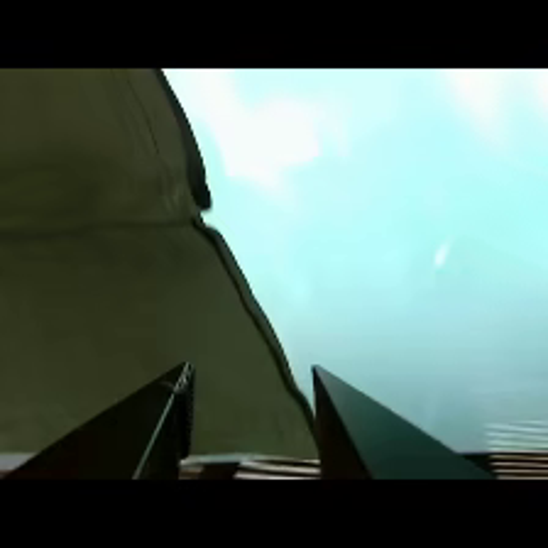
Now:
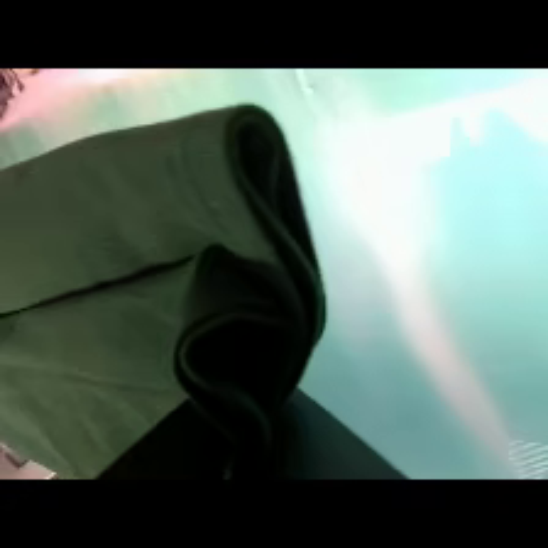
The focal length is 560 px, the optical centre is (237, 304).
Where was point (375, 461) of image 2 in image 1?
on the gripper
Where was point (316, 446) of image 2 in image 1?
on the gripper
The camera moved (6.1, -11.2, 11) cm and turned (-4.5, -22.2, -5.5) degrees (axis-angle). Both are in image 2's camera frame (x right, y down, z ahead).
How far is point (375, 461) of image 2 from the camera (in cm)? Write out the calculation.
Match in image 1: it moves with the camera, so can't triangulate
Depth by eye ≈ 10.7 cm
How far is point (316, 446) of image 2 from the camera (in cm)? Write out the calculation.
Match in image 1: it moves with the camera, so can't triangulate
Depth by eye ≈ 11.1 cm
